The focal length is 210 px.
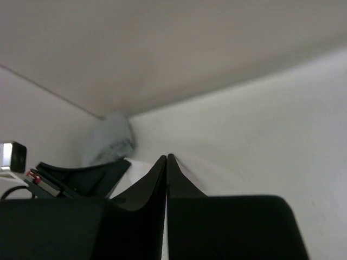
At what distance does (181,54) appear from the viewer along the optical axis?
0.498 m

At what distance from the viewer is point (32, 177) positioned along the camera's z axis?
265 mm

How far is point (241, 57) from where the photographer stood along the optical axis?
47.9cm

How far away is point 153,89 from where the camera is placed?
2.157 ft

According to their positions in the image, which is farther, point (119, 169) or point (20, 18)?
point (20, 18)

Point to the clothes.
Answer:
[130, 175]

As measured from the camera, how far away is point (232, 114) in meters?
0.496

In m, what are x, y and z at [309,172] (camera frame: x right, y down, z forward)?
(0.225, 0.068, 0.351)

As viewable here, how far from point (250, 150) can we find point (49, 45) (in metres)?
0.549

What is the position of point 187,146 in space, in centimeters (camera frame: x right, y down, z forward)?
(3.4, 3.7, 54.0)

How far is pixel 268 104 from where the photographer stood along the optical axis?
448 mm

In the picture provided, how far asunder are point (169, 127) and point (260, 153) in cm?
27.3

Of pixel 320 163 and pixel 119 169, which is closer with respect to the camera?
pixel 119 169

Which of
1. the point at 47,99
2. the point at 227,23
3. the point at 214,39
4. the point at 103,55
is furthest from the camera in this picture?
the point at 47,99

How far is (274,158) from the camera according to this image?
1.301 ft

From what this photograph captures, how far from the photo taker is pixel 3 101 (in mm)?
662

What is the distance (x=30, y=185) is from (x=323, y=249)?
0.407m

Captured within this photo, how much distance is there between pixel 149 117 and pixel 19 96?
1.440 ft
